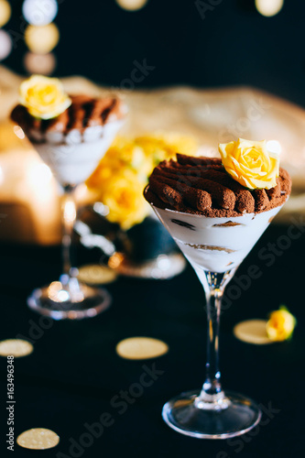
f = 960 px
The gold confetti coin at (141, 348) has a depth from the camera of twenty-nine inches.
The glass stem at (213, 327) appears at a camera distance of twenty-seven inches.
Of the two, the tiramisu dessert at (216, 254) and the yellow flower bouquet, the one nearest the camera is the tiramisu dessert.
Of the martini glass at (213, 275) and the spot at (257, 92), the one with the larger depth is the spot at (257, 92).
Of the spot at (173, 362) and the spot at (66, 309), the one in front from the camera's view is the spot at (173, 362).
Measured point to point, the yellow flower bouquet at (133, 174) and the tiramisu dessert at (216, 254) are ten inches apart.
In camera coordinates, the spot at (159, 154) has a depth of thirty-five inches.
